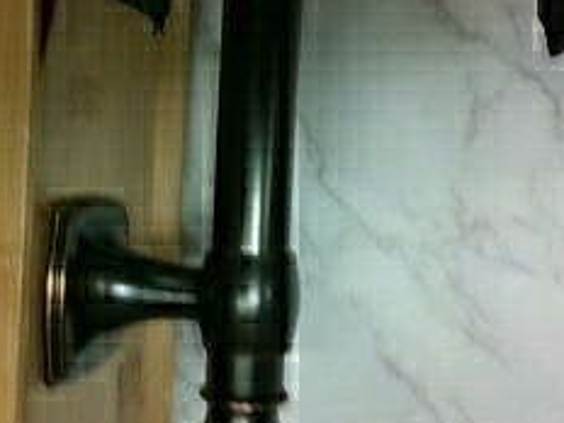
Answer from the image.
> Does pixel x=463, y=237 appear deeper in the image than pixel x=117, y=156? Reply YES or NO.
YES.
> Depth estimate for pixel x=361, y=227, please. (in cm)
Looks like 28.5cm.
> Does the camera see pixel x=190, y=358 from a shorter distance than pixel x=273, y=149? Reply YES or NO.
NO.
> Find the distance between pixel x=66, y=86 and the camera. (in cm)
19.4cm or so.
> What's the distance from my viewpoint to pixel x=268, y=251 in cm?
19.9cm, roughly.
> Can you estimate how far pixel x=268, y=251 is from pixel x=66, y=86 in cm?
I get 6.9cm.
